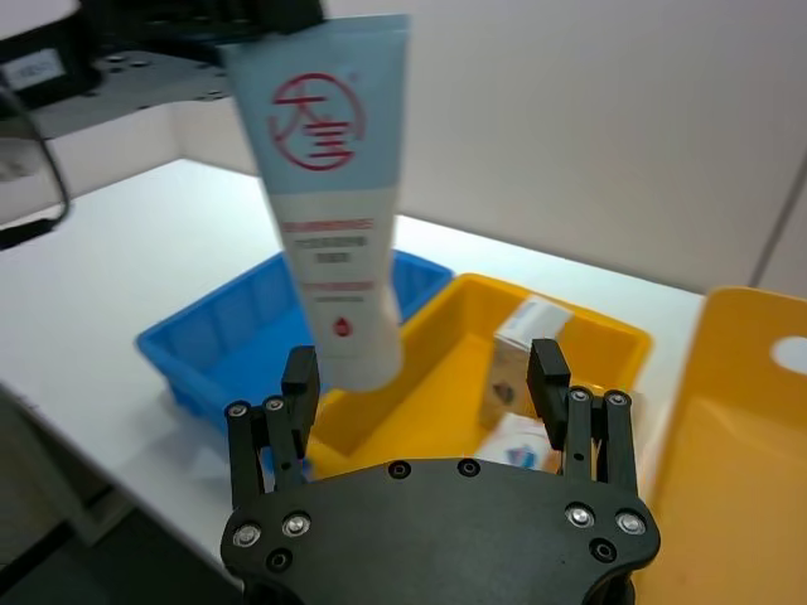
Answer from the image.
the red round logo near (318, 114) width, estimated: 3.5cm
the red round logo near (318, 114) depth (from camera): 18.0cm
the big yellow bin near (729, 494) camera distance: 36.1cm
